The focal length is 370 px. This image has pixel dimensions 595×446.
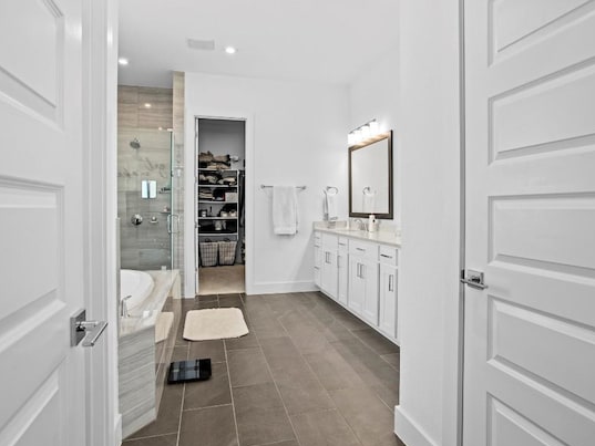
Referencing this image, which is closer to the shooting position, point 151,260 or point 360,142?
point 151,260

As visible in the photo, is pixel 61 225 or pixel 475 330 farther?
pixel 475 330

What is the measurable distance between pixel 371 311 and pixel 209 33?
9.71 feet

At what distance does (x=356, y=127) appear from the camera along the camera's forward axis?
15.8 ft

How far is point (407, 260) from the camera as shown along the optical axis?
1765 millimetres

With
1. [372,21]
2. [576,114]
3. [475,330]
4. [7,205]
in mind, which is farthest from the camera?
[372,21]

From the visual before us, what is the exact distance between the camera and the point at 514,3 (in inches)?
44.1

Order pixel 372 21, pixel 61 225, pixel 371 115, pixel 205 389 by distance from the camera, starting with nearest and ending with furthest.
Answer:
1. pixel 61 225
2. pixel 205 389
3. pixel 372 21
4. pixel 371 115

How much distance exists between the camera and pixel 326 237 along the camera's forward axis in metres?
4.38

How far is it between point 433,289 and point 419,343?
283 mm

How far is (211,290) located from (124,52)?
2.93 m

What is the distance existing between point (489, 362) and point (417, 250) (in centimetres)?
56

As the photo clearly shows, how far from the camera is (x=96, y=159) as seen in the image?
1084 mm

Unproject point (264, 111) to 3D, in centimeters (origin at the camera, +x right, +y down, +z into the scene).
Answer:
(-42, -143, 474)

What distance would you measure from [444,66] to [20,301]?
1495mm

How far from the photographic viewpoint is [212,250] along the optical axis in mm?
6549

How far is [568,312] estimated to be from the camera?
970 mm

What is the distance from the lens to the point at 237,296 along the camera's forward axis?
461 centimetres

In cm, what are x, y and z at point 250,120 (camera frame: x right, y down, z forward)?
(-58, -130, 468)

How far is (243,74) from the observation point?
4.57 meters

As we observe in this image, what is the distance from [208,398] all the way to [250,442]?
483 mm

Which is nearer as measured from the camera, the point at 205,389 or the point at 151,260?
the point at 205,389

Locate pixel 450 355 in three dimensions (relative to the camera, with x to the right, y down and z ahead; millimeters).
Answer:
(574, 499, 1404)
